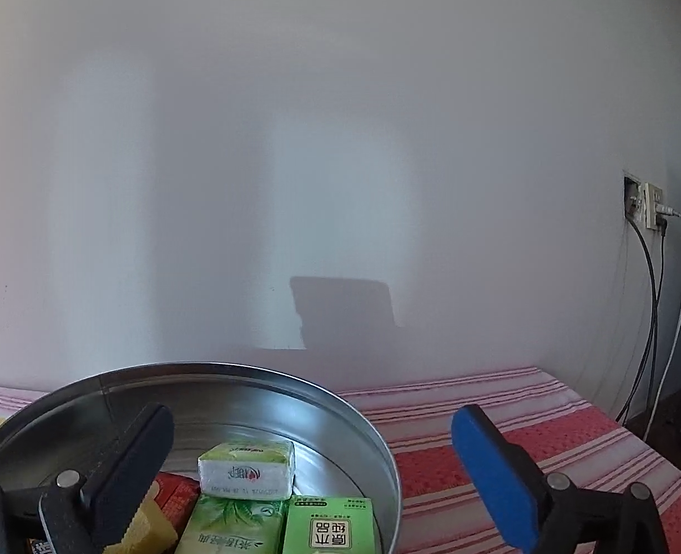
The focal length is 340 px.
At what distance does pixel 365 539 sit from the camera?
5.67 inches

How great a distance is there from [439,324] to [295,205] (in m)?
0.22

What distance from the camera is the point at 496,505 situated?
64 millimetres

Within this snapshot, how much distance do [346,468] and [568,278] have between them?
1.432 feet

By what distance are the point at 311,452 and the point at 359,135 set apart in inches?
12.02

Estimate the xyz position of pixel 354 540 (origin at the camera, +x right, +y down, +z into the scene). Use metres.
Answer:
(0.011, 0.138, 0.142)

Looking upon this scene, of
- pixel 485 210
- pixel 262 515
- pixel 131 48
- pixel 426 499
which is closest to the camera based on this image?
pixel 262 515

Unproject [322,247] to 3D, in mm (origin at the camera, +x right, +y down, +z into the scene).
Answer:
(-19, -30, 353)

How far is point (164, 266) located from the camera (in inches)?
12.58

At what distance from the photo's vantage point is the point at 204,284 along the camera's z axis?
0.33m

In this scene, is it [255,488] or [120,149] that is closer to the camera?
[255,488]

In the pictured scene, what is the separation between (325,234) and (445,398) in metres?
0.23

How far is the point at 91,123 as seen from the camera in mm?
271

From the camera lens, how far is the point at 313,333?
1.205 feet

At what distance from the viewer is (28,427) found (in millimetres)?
156

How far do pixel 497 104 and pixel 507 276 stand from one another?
22.4 cm

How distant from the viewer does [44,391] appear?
302 millimetres

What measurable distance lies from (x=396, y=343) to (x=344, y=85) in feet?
0.97

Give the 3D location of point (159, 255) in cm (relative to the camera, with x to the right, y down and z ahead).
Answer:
(-18.4, -2.5, 31.6)

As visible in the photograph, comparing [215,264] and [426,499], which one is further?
[215,264]

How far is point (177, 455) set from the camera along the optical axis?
0.24 metres

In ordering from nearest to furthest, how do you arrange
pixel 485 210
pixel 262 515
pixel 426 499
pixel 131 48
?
pixel 262 515
pixel 426 499
pixel 131 48
pixel 485 210
